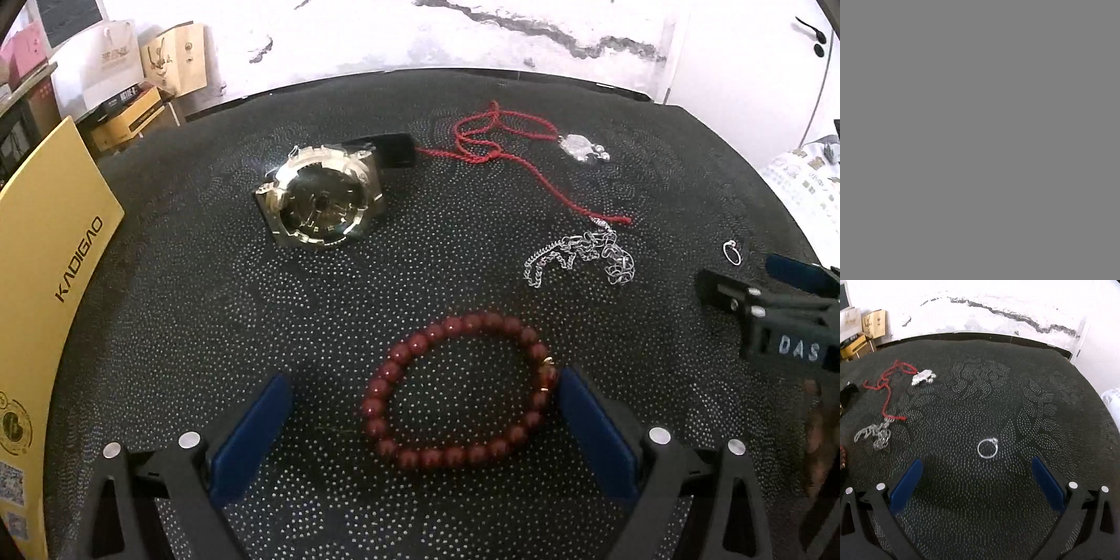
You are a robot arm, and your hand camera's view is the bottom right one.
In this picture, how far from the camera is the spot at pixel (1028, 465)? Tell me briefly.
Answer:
It's 0.116 m away.
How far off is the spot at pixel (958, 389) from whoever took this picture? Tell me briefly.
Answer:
The spot at pixel (958, 389) sits about 0.167 m away.
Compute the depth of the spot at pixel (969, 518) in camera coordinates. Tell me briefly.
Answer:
Depth: 0.087 m.
